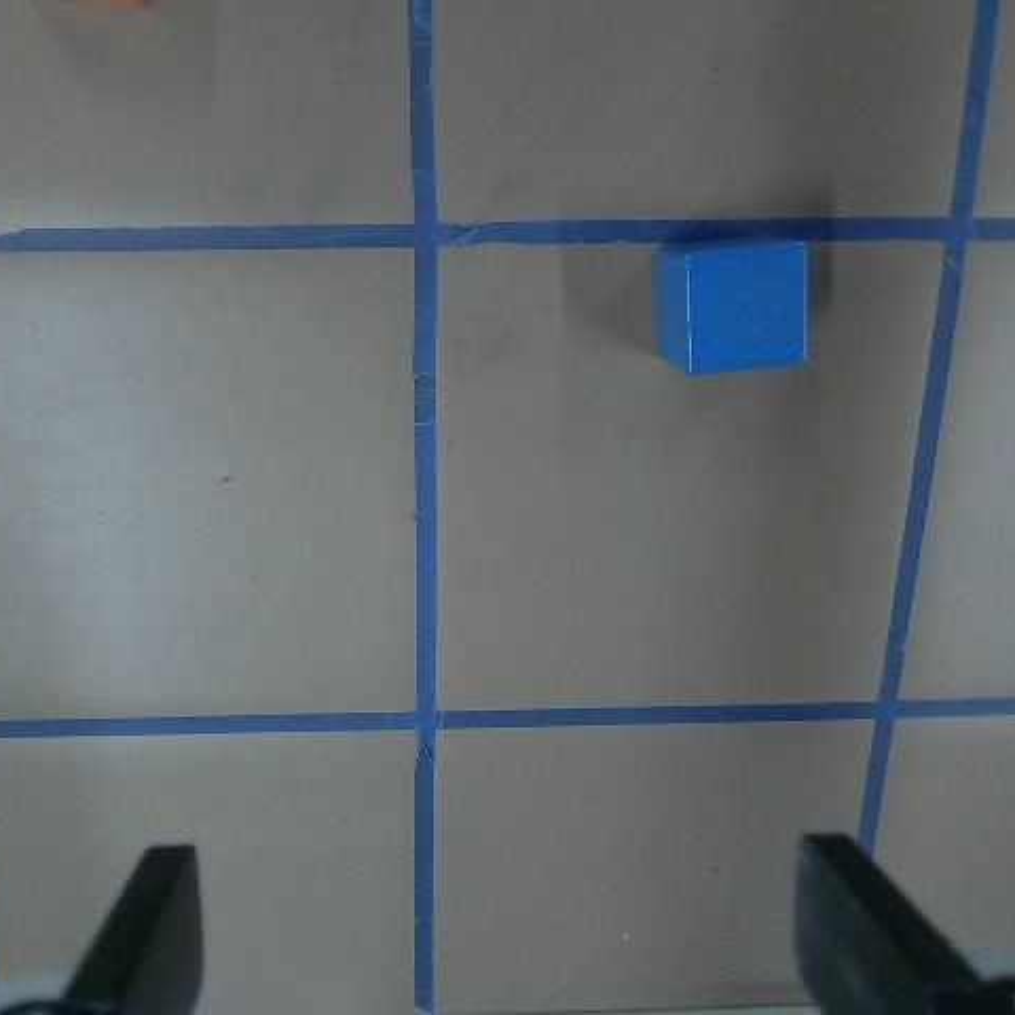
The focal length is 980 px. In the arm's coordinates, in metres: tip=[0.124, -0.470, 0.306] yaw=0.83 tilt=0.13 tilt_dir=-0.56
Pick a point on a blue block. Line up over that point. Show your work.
Blue block: at (732, 301)
Where the gripper would land: (429, 476)
Gap right in the image ~ 0.121 m
Gap up in the image ~ 0.080 m
Image right, in the arm's axes = (cos(yaw), sin(yaw)) = (cos(0.83), sin(0.83)) = (0.675, 0.738)
Image up, in the arm's axes = (-sin(yaw), cos(yaw)) = (-0.738, 0.675)
Move = gap right * image right + gap up * image up = 0.121 * (0.675, 0.738) + 0.080 * (-0.738, 0.675) = (0.023, 0.143) m
Target = tip + move = (0.124, -0.470) + (0.023, 0.143) = (0.147, -0.327) m
Distance to move = sqrt(0.023**2 + 0.143**2) = 0.145 m
Lined up to begin with (within 0.02 m)? 0.145 >= 0.02, so no
